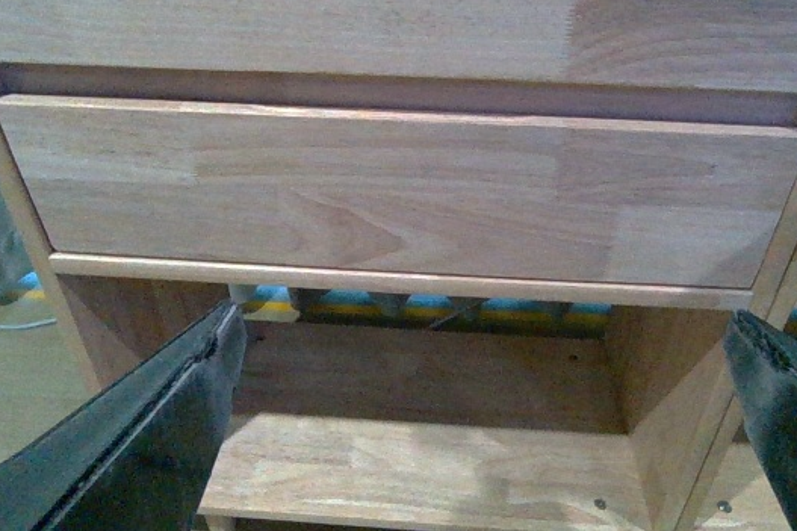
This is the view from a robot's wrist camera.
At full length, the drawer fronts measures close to 0.541 meters.
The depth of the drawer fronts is 0.422 meters.
